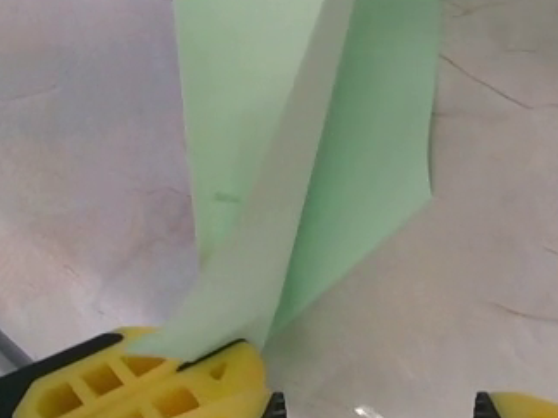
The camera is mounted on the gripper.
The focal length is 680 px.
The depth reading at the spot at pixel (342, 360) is 21.1 cm.
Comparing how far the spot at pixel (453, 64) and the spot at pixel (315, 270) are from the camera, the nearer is the spot at pixel (453, 64).
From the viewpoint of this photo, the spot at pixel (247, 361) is 19.8 cm away.
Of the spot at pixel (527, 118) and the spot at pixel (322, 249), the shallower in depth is the spot at pixel (527, 118).
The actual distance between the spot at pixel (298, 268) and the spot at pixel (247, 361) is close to 3.2 cm.
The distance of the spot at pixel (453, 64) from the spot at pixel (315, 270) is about 8.1 cm.
